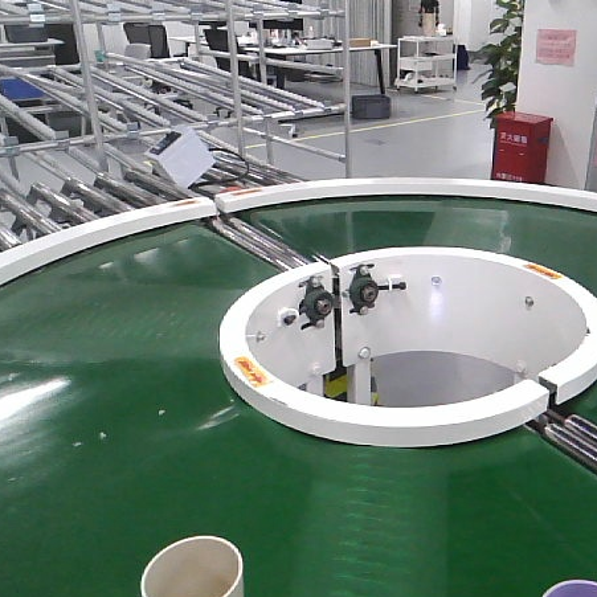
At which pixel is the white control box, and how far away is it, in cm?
(182, 158), 203.4 cm
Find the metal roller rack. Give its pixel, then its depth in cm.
(90, 113), 233.0 cm
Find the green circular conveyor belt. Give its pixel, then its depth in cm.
(106, 425), 88.2 cm
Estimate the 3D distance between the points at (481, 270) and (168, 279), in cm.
62.4
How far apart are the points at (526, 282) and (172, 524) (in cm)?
78.5
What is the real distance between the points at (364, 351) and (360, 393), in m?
0.107
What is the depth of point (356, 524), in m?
0.707
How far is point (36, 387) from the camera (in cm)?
95.0
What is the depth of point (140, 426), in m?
0.890
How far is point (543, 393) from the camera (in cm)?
87.3
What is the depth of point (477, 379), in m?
2.435
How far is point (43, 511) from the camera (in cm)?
73.3
